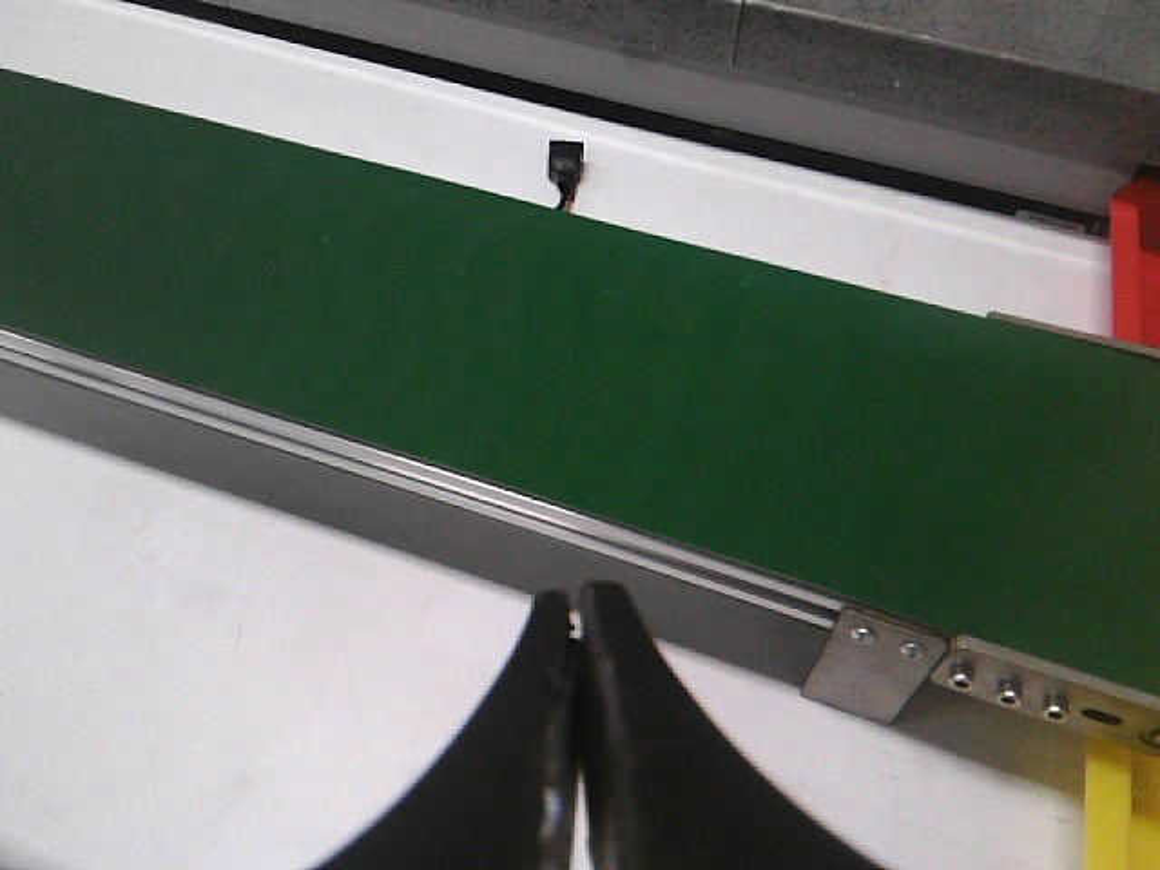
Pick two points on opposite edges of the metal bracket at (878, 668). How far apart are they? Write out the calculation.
Actual size ~ 3.3 cm
Edges: (823, 648), (920, 684)
Size in the image = sqrt((920 - 823)**2 + (684 - 648)**2) = 103 px
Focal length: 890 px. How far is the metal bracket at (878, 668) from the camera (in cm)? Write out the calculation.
Distance = focal length * actual size / size in the image = 890 * 3.3 / 103 = 28.5 cm
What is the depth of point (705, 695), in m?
0.337
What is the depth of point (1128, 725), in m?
0.272
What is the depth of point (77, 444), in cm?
40.5
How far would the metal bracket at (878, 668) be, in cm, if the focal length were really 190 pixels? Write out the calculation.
Distance = focal length * actual size / size in the image = 190 * 3.3 / 103 = 6.1 cm
